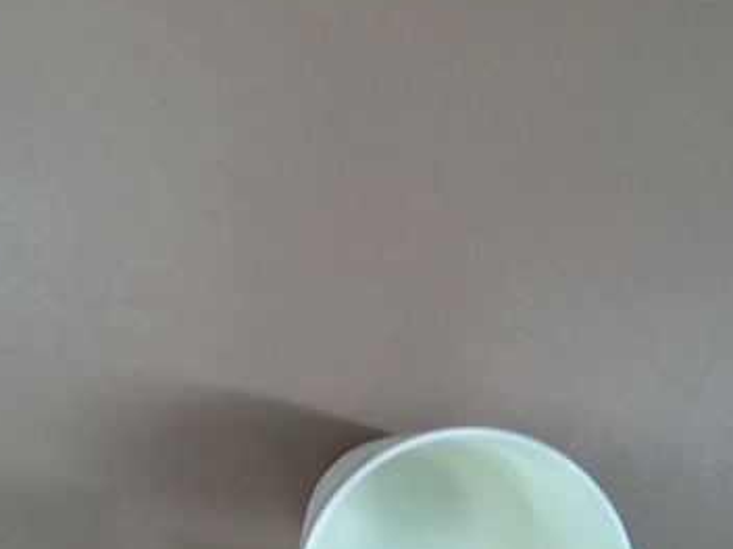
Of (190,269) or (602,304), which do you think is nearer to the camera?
(190,269)

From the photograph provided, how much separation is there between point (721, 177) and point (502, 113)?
0.079m

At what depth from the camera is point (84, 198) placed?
243 millimetres

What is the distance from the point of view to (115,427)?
0.783 feet

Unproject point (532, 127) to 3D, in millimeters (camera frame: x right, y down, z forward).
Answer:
(53, -47, 274)

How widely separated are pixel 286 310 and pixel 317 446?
44 millimetres

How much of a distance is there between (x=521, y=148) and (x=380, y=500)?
0.123m

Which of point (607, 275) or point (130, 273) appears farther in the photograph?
point (607, 275)

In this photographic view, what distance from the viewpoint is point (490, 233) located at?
268 millimetres

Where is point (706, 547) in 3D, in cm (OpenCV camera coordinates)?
(11.5, 9.3, 27.3)

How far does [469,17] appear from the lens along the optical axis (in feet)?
0.895

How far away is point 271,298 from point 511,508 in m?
0.095

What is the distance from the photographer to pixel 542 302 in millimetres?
269

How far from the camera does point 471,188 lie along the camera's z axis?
0.268m

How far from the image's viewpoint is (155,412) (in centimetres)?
24.1

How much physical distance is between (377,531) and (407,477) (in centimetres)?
1.8

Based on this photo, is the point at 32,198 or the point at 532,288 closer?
the point at 32,198

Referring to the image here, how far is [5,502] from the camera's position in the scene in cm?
23.0

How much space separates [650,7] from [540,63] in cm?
4.4

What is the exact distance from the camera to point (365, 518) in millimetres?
235

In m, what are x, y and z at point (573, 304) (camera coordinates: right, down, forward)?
(0.068, 0.010, 0.271)
